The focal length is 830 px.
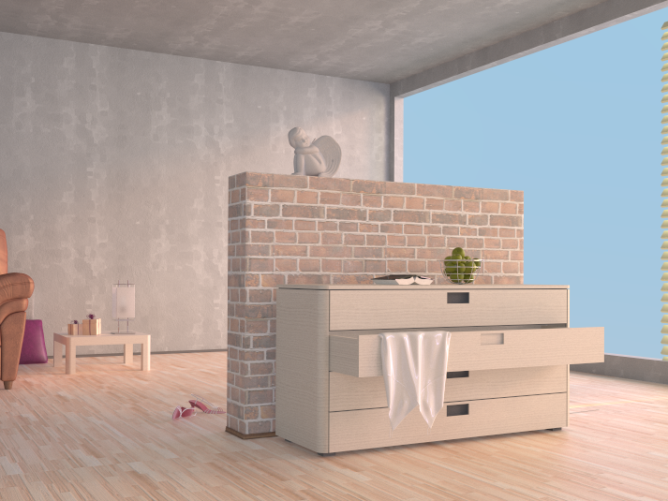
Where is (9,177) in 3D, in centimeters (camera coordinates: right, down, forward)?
(-244, -55, 633)

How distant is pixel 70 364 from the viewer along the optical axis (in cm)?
541

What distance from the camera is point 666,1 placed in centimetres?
506

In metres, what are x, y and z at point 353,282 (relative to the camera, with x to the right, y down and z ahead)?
(0.08, 0.14, 3.51)

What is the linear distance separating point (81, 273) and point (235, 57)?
7.17 ft

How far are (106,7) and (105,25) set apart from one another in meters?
0.44

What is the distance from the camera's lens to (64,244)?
21.3 ft

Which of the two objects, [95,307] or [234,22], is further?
[95,307]

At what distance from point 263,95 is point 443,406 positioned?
471 centimetres

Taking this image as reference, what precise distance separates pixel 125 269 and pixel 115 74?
1.56 meters

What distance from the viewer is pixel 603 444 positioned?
3.17 m

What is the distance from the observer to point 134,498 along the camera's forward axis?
239cm

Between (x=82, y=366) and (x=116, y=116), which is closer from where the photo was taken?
(x=82, y=366)

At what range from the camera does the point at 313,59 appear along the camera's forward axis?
7039mm

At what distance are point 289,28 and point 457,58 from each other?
1.57m

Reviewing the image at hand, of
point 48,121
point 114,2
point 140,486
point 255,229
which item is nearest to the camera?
point 140,486

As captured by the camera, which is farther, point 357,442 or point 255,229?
point 255,229

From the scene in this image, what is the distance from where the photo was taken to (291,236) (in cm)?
338

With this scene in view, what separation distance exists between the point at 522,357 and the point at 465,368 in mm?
264

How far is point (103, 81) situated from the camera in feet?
21.9

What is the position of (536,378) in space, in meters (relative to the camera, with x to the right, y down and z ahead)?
(0.83, 0.53, 3.37)

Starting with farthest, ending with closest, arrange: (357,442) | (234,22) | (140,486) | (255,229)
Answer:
1. (234,22)
2. (255,229)
3. (357,442)
4. (140,486)

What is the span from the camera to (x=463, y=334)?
9.68ft
